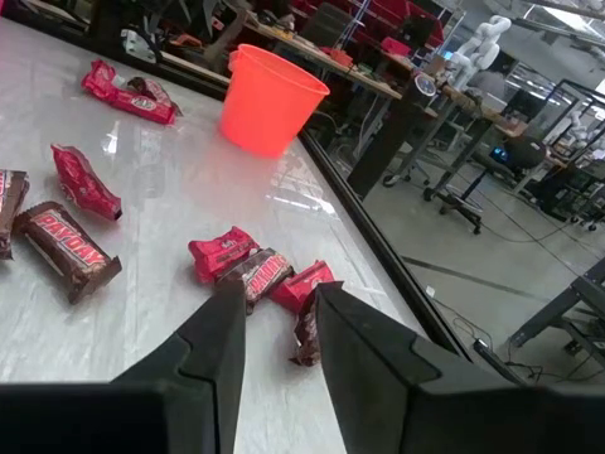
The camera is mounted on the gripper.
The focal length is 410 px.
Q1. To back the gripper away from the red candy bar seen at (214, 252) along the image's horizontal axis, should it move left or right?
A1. Right

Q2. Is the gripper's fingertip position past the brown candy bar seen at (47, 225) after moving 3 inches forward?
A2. No

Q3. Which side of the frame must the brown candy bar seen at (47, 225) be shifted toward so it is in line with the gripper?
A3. Right

